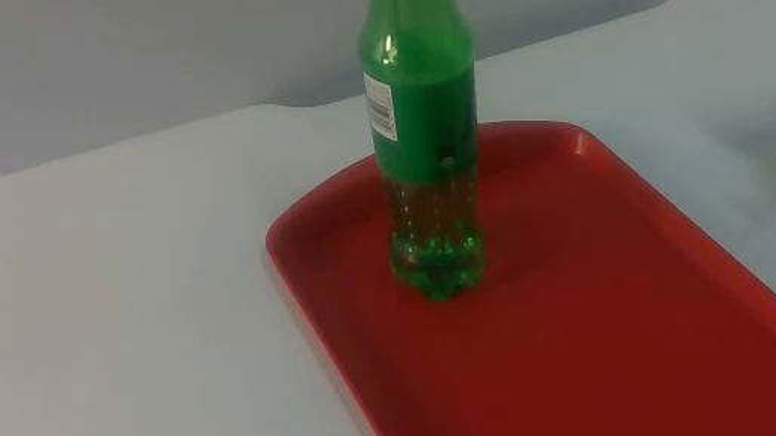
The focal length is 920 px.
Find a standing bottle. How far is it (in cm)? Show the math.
Position in the image: (426, 144)
Edge pixels: (371, 136), (476, 123)
Size in pixels = sqrt((476 - 371)^2 + (136 - 123)^2) = 106 px
Real size: about 5.8 cm
Distance = focal length * real size / size in pixels = 920 * 5.8 / 106 = 50.3 cm
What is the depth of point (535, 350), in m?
0.560
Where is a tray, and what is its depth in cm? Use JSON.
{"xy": [634, 417], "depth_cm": 52.2}
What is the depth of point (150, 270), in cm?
62.1
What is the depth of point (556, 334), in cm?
56.9
